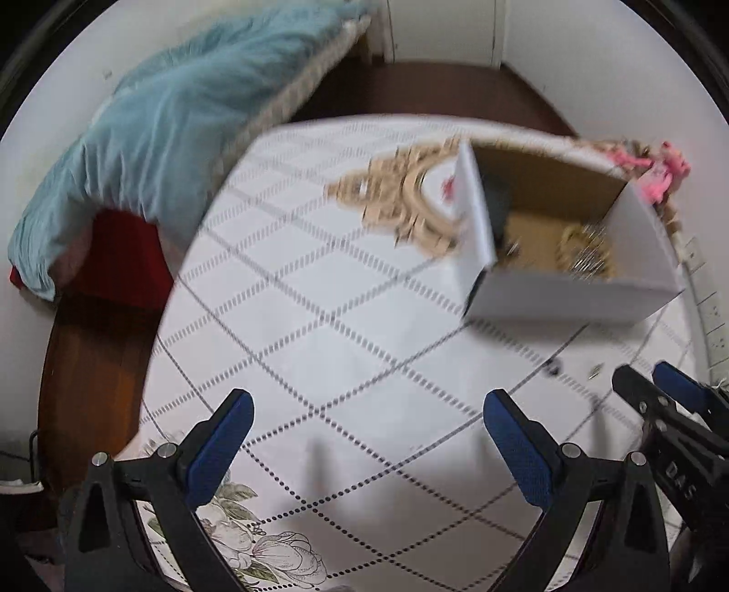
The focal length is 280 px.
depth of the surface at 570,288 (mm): 130
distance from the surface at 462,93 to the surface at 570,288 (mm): 1699
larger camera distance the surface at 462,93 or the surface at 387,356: surface at 462,93
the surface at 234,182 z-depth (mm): 294
